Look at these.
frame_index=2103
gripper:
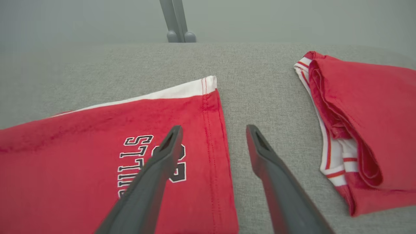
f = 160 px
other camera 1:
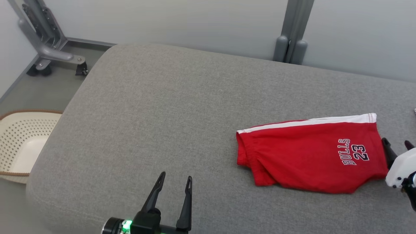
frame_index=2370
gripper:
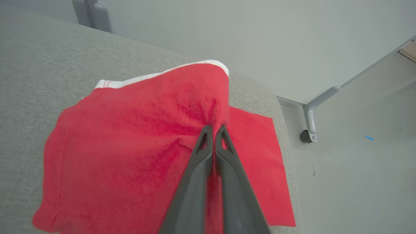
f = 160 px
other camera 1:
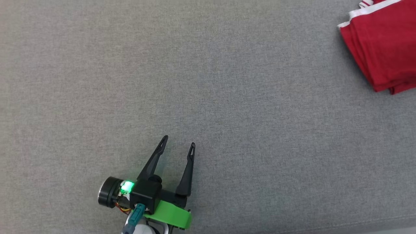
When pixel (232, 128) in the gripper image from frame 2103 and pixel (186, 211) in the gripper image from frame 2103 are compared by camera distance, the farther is pixel (232, 128) in the gripper image from frame 2103.
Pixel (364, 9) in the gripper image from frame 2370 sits forty-four centimetres from the camera.
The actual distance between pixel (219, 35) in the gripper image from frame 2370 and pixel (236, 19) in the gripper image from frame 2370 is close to seven centimetres.
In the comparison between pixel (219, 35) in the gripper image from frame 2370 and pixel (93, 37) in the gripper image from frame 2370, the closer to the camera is pixel (93, 37) in the gripper image from frame 2370.
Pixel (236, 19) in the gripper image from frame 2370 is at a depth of fifty centimetres.
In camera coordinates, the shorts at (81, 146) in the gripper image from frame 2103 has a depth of sixteen centimetres.
